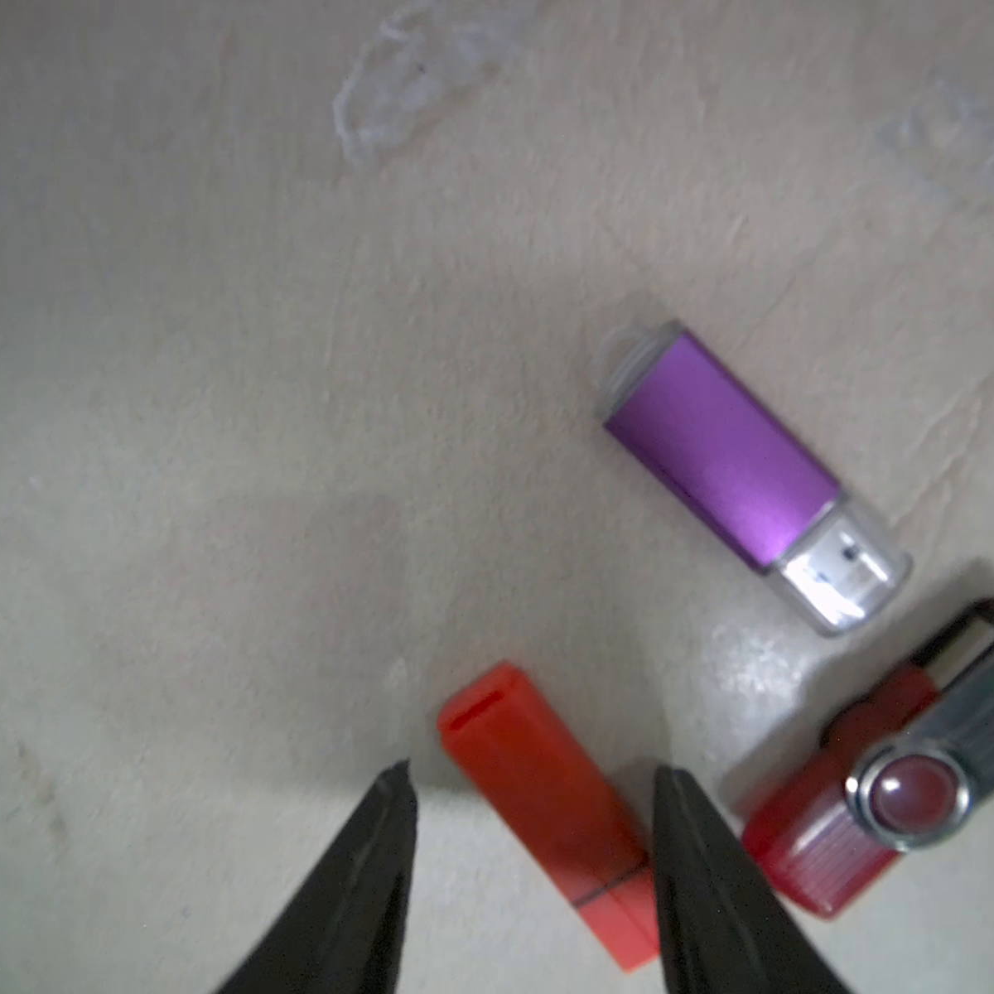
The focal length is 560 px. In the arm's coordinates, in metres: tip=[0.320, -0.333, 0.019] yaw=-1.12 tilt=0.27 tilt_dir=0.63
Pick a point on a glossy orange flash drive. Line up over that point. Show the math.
Glossy orange flash drive: pixel (544, 808)
Going straight down, the gripper lands at: (543, 798)
Error right in the image ≈ 0.000 m
Error up in the image ≈ 0.003 m
Image right, in the arm's axes = (cos(yaw), sin(yaw)) = (cos(-1.12), sin(-1.12)) = (0.436, -0.900)
Image up, in the arm's axes = (-sin(yaw), cos(yaw)) = (0.900, 0.436)
Move = error right × image right + error up × image up = 0.000 × (0.436, -0.900) + 0.003 × (0.900, 0.436) = (0.003, 0.001) m
New position = tip + move = (0.320, -0.333) + (0.003, 0.001) = (0.323, -0.332) m
Distance to move = √(0.003² + 0.001²) = 0.003 m
Lined up to begin with (within 0.02 m)? 0.003 < 0.02, so yes
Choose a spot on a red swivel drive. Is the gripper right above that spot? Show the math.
Red swivel drive: pixel (975, 731)
Going straight down, the gripper lands at: (543, 798)
Error right in the image ≈ 0.061 m
Error up in the image ≈ 0.022 m
Image right, in the arm's axes = (cos(yaw), sin(yaw)) = (cos(-1.12), sin(-1.12)) = (0.436, -0.900)
Image up, in the arm's axes = (-sin(yaw), cos(yaw)) = (0.900, 0.436)
Move = error right × image right + error up × image up = 0.061 × (0.436, -0.900) + 0.022 × (0.900, 0.436) = (0.046, -0.045) m
New position = tip + move = (0.320, -0.333) + (0.046, -0.045) = (0.366, -0.378) m
Distance to move = √(0.046² + (-0.045)²) = 0.064 m
Lined up (within 0.02 m)? 0.064 ≥ 0.02, so no
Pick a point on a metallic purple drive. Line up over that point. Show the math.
Metallic purple drive: pixel (724, 448)
Going straight down, the gripper lands at: (543, 798)
Error right in the image ≈ 0.026 m
Error up in the image ≈ 0.058 m
Image right, in the arm's axes = (cos(yaw), sin(yaw)) = (cos(-1.12), sin(-1.12)) = (0.436, -0.900)
Image up, in the arm's axes = (-sin(yaw), cos(yaw)) = (0.900, 0.436)
Move = error right × image right + error up × image up = 0.026 × (0.436, -0.900) + 0.058 × (0.900, 0.436) = (0.064, 0.002) m
New position = tip + move = (0.320, -0.333) + (0.064, 0.002) = (0.384, -0.331) m
Distance to move = √(0.064² + 0.002²) = 0.064 m
Lined up to begin with (within 0.02 m)? 0.064 ≥ 0.02, so no
